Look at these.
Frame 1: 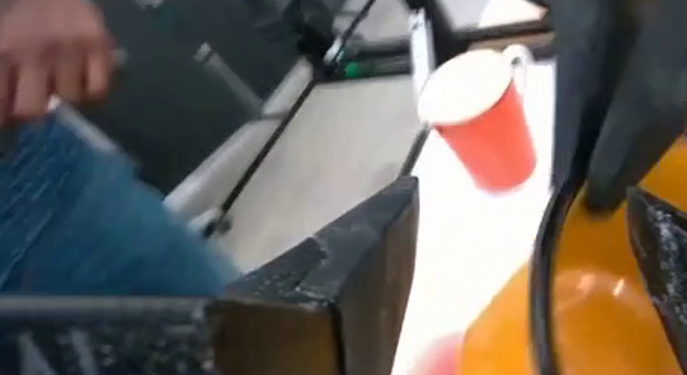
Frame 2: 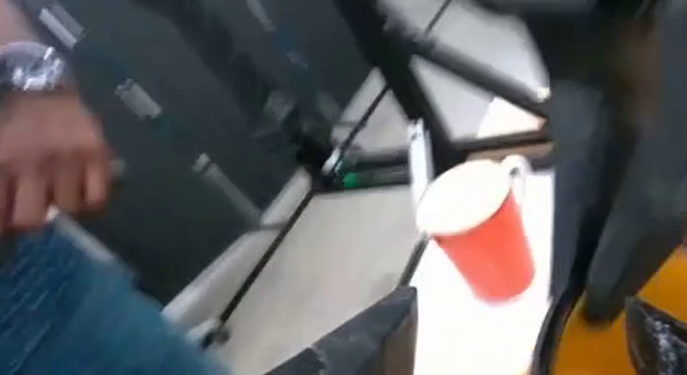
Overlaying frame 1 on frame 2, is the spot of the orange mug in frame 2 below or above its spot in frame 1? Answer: below
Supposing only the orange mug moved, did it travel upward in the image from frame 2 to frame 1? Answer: yes
